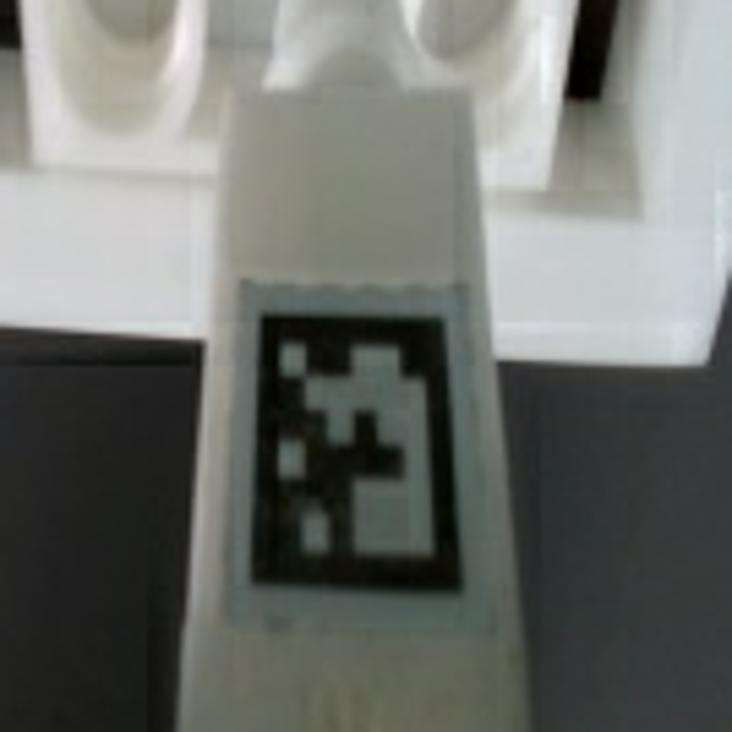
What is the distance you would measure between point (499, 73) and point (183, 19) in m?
0.07

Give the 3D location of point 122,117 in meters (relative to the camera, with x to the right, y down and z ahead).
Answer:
(-0.047, -0.027, 0.166)

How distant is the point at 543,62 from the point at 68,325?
98 mm

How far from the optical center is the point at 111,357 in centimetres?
21.3

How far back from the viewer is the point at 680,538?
9.87 inches

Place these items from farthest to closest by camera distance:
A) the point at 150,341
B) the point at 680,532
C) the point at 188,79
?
the point at 680,532 → the point at 150,341 → the point at 188,79

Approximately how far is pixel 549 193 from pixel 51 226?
0.10 metres

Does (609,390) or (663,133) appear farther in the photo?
(609,390)

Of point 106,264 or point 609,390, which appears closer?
point 106,264

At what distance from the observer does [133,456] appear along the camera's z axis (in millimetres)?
224

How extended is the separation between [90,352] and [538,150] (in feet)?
0.37

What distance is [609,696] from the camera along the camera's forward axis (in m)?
0.27

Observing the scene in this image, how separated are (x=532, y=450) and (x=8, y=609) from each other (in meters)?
0.15

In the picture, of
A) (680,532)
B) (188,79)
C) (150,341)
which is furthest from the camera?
(680,532)

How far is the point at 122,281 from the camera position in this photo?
171 millimetres

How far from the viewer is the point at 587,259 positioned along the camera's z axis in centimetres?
18.2

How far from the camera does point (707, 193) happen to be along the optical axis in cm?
17.9

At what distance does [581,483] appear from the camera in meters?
0.24

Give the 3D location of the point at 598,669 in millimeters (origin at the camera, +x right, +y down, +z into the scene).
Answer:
(70, 52, 266)

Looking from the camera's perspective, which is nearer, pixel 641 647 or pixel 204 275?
pixel 204 275

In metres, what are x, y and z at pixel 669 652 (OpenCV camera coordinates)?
(0.090, 0.049, 0.266)

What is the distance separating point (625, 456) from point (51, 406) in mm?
152

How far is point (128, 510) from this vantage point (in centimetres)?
23.0
